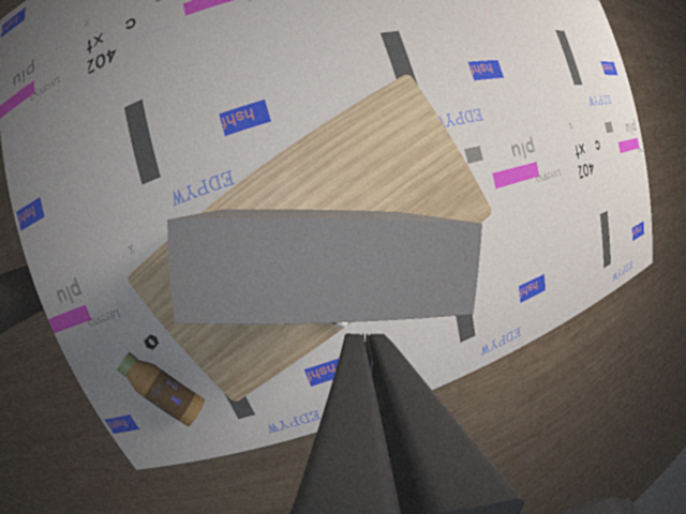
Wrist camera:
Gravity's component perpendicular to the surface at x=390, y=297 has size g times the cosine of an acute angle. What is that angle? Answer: around 0°
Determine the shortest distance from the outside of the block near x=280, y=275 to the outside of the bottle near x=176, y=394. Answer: around 0.152 m
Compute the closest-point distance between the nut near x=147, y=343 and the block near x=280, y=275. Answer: around 0.127 m
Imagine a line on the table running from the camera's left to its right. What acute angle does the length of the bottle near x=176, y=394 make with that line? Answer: around 40°
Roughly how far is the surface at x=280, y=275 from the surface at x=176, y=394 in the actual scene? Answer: around 0.265 m
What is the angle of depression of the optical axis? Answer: around 76°
